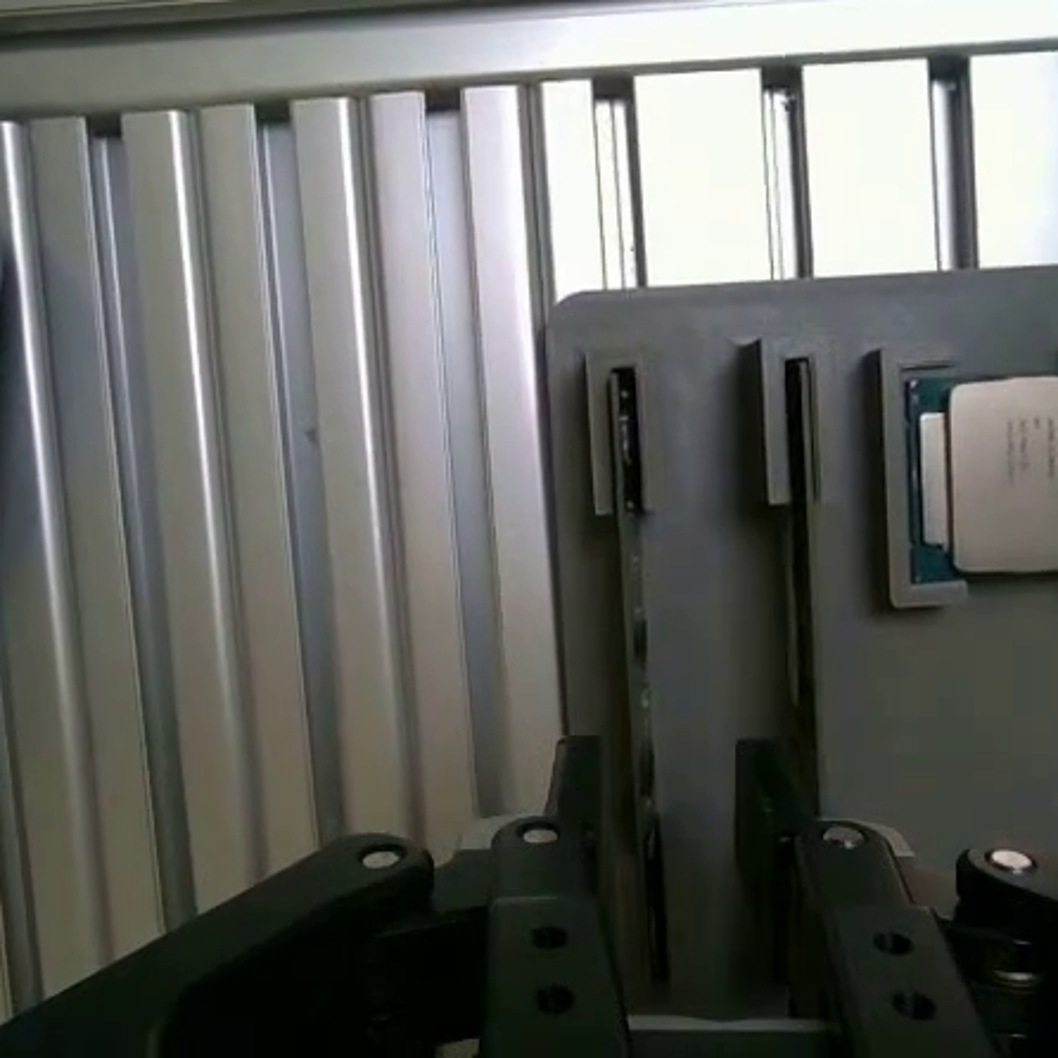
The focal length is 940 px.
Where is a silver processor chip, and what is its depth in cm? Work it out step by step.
Position in the image: (1035, 442)
Edges: (1035, 377), (1042, 569)
Size in pixels = √((1042 - 1035)² + (569 - 377)²) = 192 px
Physical size ≈ 4.2 cm
Distance = focal length × physical size / size in pixels = 940 × 4.2 / 192 = 20.6 cm
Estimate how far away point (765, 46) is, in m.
0.220
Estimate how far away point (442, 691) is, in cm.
23.0
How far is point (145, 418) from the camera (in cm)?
22.7
